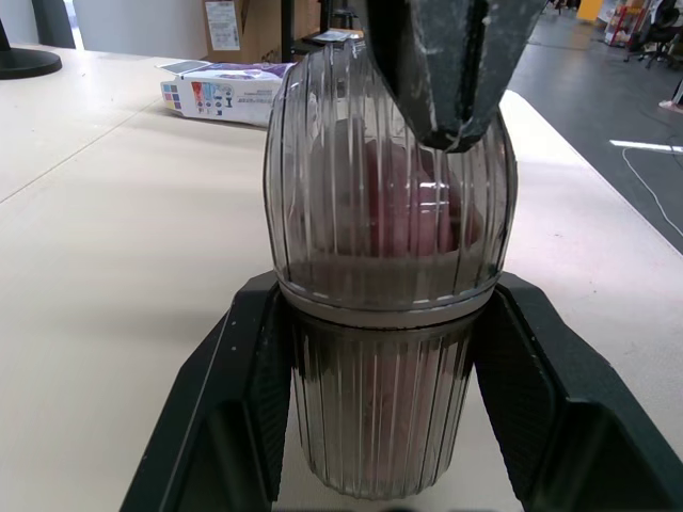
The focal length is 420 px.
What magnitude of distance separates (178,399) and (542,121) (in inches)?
17.65

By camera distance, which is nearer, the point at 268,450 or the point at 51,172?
the point at 268,450

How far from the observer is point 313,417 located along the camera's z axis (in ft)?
0.306

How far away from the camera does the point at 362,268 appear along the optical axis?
68mm

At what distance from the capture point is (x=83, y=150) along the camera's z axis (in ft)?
0.957

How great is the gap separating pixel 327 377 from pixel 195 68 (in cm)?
34.0

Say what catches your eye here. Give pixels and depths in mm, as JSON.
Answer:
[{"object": "lid", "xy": [352, 181], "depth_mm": 66}]

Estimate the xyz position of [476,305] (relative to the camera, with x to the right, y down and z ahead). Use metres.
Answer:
(0.024, 0.009, 0.074)

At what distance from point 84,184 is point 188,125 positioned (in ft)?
0.364

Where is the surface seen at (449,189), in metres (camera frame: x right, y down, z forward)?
(0.017, -0.010, 0.066)

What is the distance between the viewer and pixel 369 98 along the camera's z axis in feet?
0.221

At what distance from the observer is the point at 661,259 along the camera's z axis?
227 mm

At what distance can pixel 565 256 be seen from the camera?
0.733ft

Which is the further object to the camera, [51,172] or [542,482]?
[51,172]

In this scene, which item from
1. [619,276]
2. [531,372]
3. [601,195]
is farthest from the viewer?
[601,195]

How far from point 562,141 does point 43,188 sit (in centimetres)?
40.1

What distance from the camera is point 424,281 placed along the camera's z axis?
0.224 ft

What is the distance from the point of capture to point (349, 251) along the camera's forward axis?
6.8 cm
